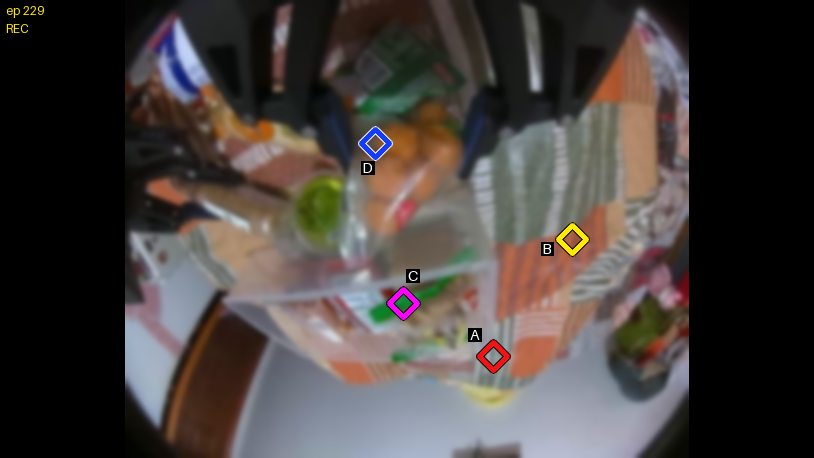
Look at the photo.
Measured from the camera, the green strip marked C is 131 mm away.
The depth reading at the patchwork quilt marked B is 181 mm.
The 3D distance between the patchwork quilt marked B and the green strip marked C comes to 189 mm.
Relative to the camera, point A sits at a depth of 423 mm.
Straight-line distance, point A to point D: 523 mm.
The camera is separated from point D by 100 mm.
